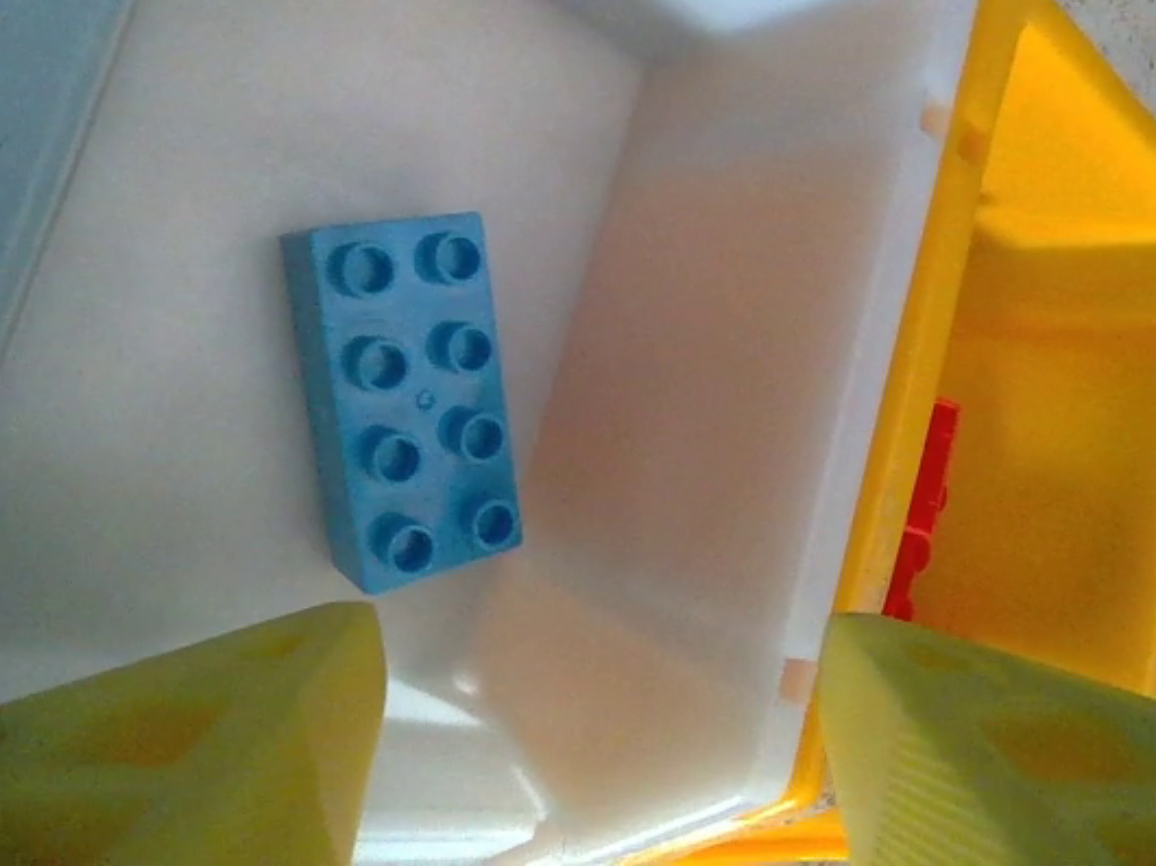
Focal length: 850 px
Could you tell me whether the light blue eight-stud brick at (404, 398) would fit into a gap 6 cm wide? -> yes
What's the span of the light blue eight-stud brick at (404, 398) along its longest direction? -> Looks like 6.2 cm.
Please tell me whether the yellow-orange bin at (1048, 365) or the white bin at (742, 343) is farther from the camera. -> The yellow-orange bin is deeper.
